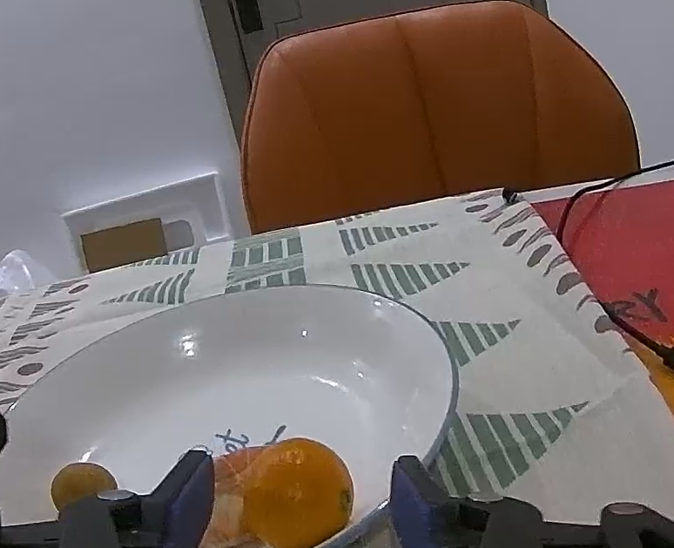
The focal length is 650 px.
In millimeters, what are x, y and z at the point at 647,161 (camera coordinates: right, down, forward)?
(681, -252, 1298)

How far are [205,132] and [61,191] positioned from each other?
46.1cm

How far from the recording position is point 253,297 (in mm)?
343

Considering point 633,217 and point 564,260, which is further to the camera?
point 633,217

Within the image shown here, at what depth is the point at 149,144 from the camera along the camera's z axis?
5.672ft

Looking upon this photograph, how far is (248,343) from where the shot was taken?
334mm

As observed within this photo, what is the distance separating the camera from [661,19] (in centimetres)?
107.7

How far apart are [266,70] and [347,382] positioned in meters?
0.561

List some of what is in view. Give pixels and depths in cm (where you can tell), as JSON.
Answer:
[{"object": "orange", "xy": [299, 495], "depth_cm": 20.0}, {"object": "small yellow fruit", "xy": [83, 486]}]

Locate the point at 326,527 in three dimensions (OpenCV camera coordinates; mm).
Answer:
(-3, 82, 200)

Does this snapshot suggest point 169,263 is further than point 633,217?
Yes

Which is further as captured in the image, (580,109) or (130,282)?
(580,109)

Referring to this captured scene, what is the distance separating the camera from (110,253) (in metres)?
1.782

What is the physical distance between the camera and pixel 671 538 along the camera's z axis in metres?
0.076

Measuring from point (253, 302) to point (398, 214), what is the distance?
224 millimetres

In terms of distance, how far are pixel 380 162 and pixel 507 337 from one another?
0.488m

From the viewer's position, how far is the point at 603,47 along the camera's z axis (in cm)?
136.9

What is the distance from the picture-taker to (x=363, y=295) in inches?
12.34
